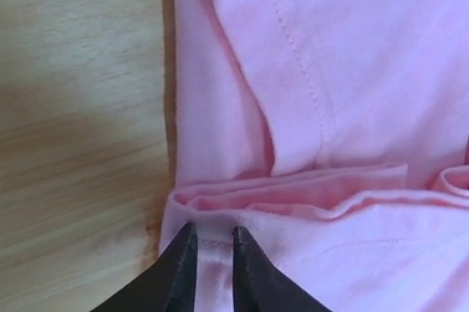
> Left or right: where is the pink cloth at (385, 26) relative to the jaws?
Right.
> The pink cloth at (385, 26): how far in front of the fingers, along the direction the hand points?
5.8 centimeters.
